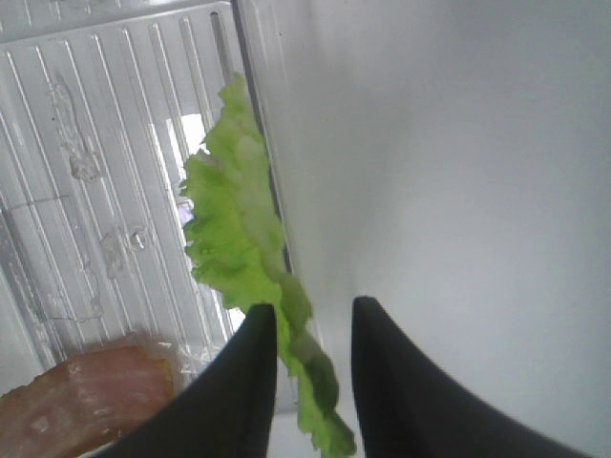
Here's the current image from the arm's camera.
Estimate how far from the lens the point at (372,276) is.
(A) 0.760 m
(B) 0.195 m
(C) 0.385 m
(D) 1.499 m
(B) 0.195 m
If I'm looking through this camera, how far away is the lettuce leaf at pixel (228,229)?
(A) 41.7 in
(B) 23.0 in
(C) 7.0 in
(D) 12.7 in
(C) 7.0 in
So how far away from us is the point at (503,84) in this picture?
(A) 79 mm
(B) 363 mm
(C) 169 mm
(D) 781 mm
(C) 169 mm
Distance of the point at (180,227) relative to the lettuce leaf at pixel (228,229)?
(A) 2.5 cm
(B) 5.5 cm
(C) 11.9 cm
(A) 2.5 cm
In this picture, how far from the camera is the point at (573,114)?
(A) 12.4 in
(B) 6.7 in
(B) 6.7 in
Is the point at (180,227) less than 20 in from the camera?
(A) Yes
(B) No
(A) Yes
